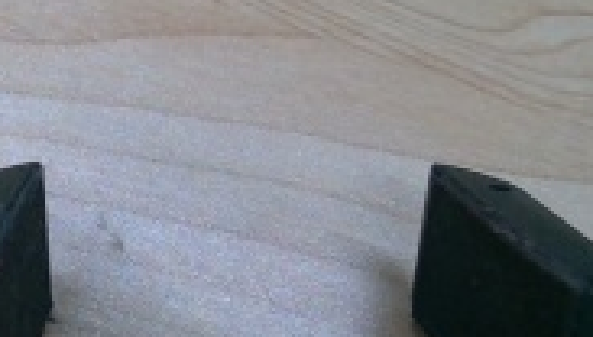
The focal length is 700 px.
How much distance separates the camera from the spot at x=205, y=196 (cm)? 11.3 cm
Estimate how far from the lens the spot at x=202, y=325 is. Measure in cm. 10.2 cm
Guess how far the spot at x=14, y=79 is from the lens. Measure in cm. 11.9 cm
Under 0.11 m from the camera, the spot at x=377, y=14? no
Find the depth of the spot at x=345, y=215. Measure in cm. 11.6 cm
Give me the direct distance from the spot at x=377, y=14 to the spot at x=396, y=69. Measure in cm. 1.4 cm
